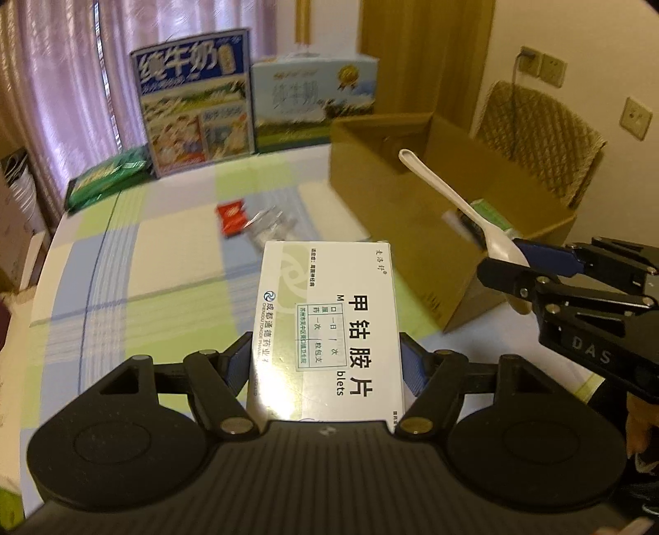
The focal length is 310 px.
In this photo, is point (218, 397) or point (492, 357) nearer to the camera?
point (218, 397)

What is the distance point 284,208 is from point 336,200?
8.9cm

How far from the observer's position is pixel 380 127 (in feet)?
1.600

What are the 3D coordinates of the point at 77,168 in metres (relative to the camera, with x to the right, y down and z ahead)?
(-1.287, -0.492, 1.137)

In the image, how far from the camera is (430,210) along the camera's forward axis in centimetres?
29.6

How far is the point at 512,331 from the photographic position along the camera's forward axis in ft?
1.102

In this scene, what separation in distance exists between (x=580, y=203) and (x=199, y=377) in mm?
1001

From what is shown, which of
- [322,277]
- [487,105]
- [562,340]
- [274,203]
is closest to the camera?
[562,340]

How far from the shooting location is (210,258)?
1.352ft

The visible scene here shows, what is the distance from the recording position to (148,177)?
54.9 cm

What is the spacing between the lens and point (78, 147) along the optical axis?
108.1 cm

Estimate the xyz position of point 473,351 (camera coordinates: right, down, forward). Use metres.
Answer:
(0.169, 0.102, 0.319)

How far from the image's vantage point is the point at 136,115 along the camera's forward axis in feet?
3.752

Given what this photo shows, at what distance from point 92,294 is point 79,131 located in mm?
1301

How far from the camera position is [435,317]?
0.340 meters

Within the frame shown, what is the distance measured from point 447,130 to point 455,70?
52.0cm

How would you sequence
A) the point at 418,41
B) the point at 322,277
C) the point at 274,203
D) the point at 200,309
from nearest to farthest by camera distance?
the point at 322,277, the point at 200,309, the point at 274,203, the point at 418,41

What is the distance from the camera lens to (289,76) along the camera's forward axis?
520 mm

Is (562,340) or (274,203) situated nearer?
(562,340)

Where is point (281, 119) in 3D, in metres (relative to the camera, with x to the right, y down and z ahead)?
(-0.095, -0.297, 0.583)

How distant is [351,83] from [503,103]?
53.7cm

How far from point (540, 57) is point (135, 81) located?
103.5cm

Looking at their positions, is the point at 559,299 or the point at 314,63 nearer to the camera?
the point at 559,299
